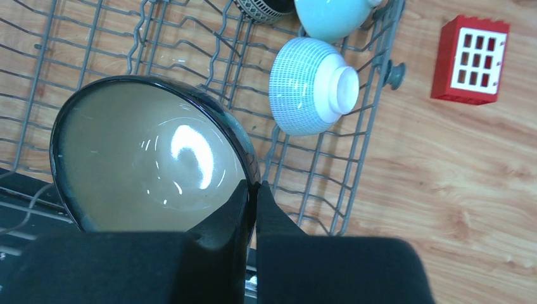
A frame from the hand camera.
Question: How much distance separates the camera from the red block at (472, 44)?
Answer: 0.327 m

Question: Guess the length of the red block at (472, 44).
Answer: 0.101 m

